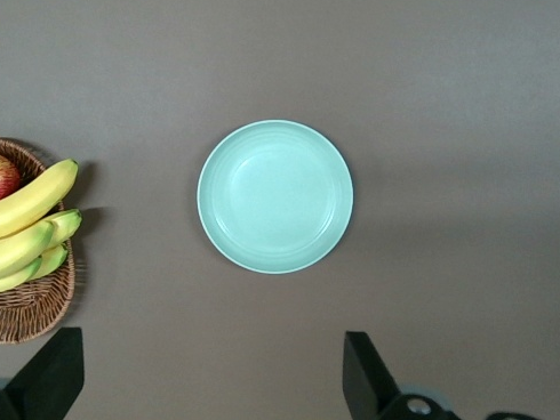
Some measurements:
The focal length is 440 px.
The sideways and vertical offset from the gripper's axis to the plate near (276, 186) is 5 cm right and 3 cm up.
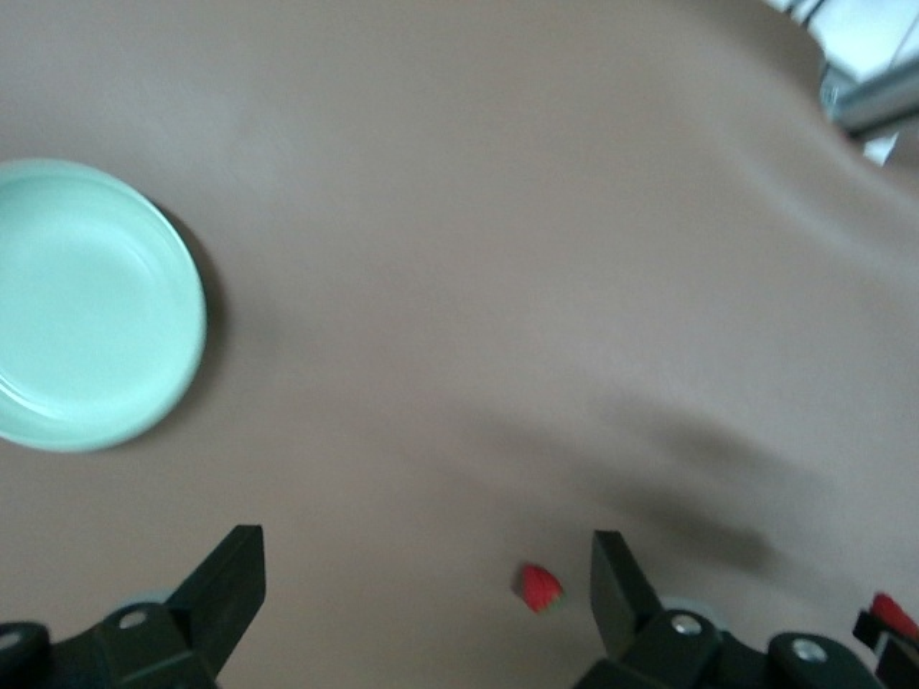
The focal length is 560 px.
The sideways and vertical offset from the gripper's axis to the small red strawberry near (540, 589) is 7 cm right and 15 cm down.
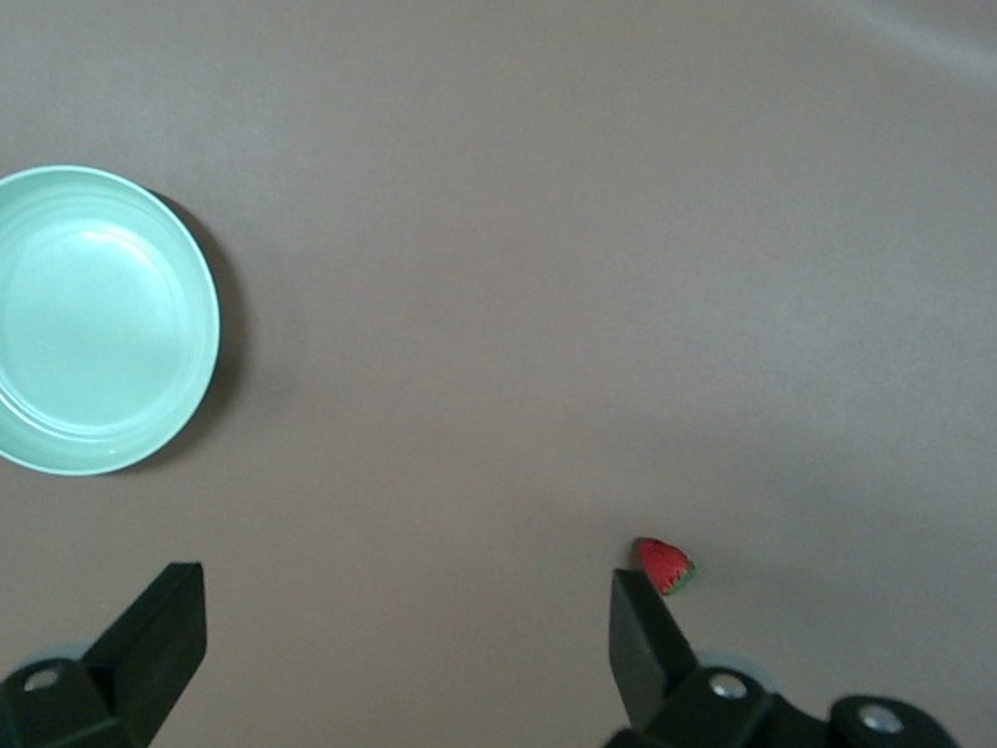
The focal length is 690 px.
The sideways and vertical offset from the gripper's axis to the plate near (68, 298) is 25 cm left and 7 cm up.
